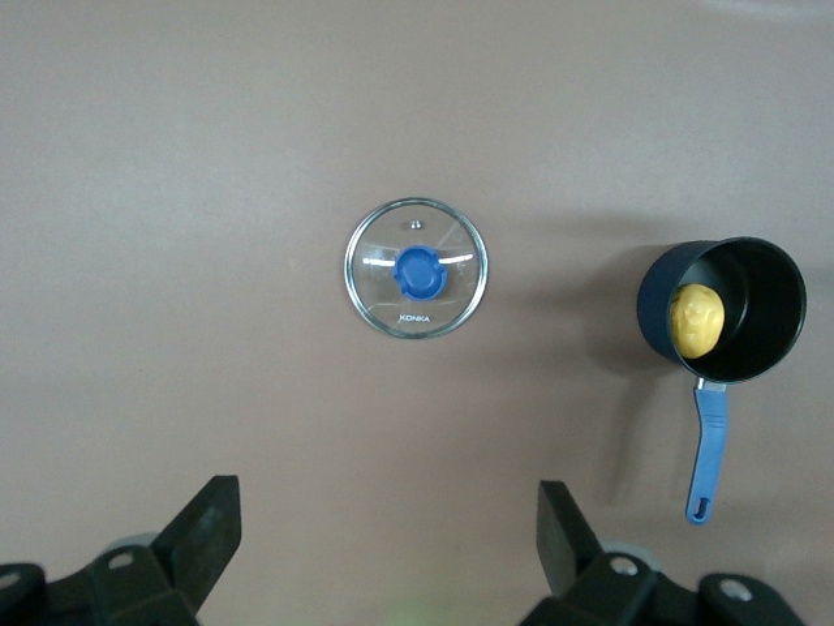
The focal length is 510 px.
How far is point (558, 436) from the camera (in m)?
0.669
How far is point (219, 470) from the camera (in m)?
0.640
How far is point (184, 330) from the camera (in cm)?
60.9
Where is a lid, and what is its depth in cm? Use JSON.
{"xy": [415, 260], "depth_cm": 55.9}
